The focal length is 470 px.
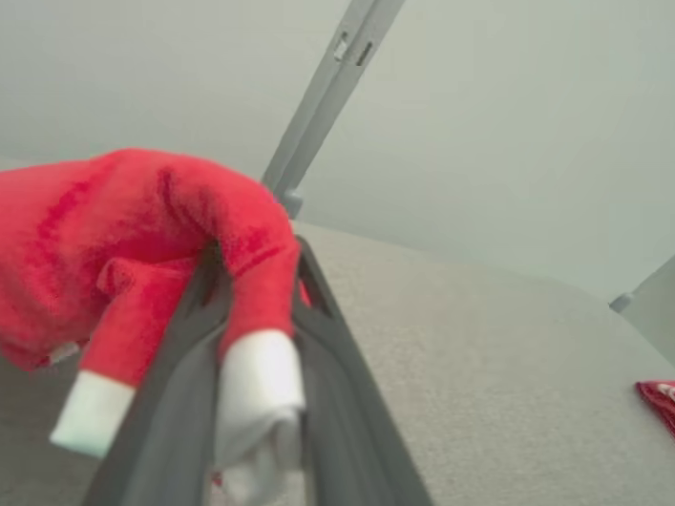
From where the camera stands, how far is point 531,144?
2.571 ft

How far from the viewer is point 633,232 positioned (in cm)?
102.0

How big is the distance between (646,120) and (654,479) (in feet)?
2.022

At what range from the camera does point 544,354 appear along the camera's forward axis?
47.3 centimetres

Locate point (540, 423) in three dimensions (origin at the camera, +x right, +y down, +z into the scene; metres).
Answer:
(0.150, 0.127, 0.387)

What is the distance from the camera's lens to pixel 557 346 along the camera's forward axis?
500 millimetres

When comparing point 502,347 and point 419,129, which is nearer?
point 502,347

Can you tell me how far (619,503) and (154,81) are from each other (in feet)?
1.880

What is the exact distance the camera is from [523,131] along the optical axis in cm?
76.0

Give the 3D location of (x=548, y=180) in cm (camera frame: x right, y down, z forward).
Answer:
(34.7, -12.2, 84.9)

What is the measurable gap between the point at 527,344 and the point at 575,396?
0.055 m

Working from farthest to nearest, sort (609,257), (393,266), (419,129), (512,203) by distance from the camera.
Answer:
(609,257) > (512,203) > (419,129) > (393,266)

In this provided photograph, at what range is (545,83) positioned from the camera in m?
0.712

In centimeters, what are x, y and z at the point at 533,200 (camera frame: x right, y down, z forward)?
(33.2, -9.1, 87.5)

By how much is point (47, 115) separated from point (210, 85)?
202mm

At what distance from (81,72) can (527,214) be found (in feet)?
2.480

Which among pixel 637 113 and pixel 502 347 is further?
pixel 637 113

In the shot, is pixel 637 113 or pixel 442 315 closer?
pixel 442 315

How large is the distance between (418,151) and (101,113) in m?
0.455

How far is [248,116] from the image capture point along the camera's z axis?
0.584 meters

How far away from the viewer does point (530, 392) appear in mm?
411

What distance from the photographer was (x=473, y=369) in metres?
0.390

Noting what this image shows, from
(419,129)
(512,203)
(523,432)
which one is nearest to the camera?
(523,432)
